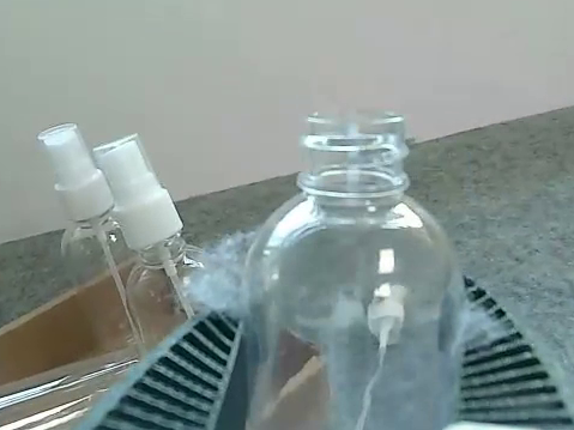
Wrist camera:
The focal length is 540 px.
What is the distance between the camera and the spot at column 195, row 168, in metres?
about 0.466 m

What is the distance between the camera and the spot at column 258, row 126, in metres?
about 0.463 m

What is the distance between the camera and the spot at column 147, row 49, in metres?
about 0.418 m

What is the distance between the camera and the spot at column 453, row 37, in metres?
about 0.469 m

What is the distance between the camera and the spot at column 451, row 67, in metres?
about 0.481 m

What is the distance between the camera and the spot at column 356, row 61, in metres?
about 0.459 m

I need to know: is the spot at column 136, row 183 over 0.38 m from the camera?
no

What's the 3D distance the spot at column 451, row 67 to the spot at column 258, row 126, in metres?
about 0.181 m

